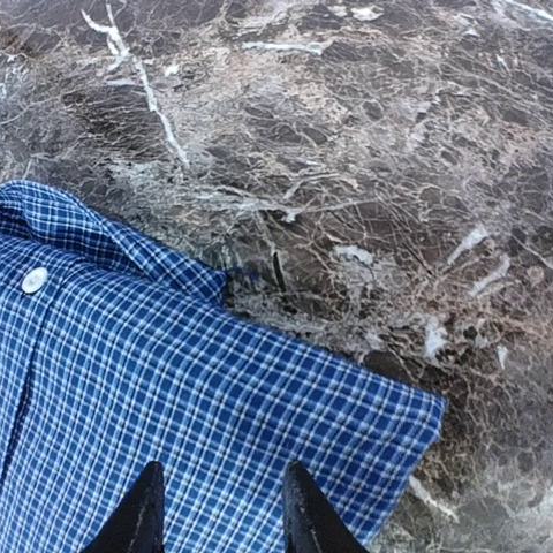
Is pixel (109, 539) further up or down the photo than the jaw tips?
down
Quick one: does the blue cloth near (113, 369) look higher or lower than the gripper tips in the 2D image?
higher
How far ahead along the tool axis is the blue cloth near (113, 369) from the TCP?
4.5cm
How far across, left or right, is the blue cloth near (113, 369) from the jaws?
3.9cm to the left
